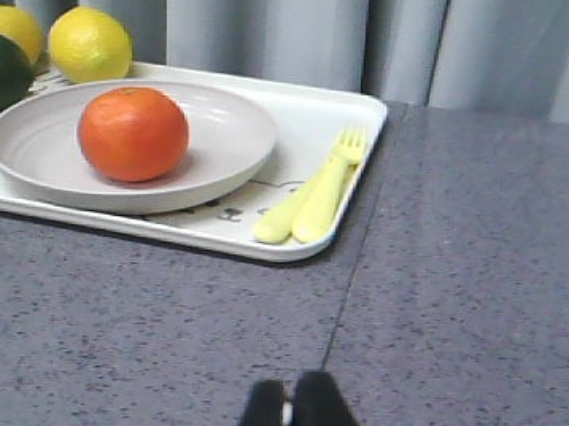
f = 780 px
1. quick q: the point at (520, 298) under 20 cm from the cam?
nope
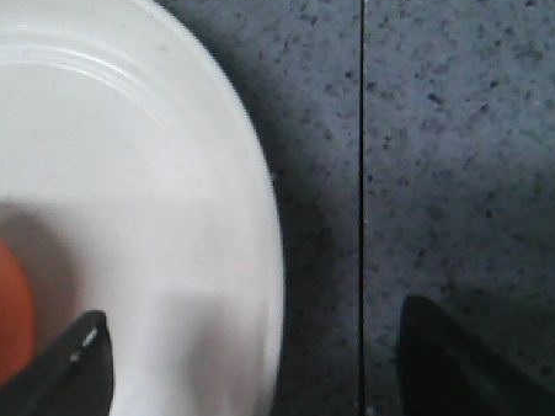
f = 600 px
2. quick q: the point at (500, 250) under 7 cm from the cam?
nope
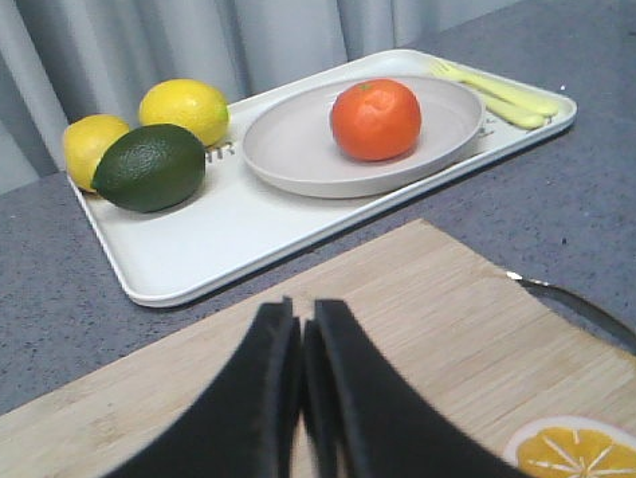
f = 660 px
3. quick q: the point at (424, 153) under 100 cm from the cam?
yep
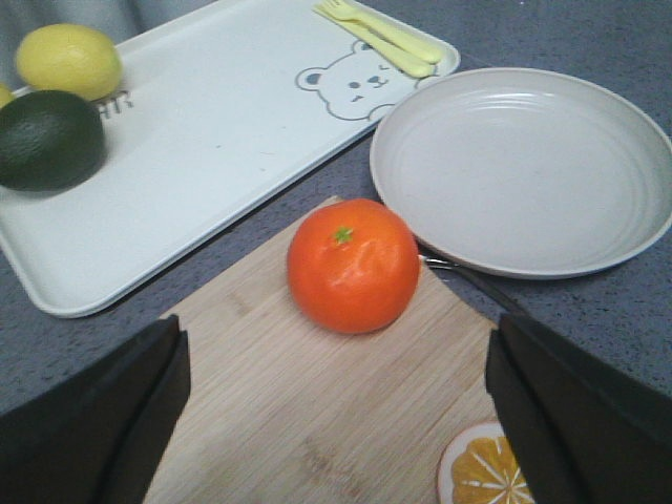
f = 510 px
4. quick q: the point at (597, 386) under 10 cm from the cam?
yep
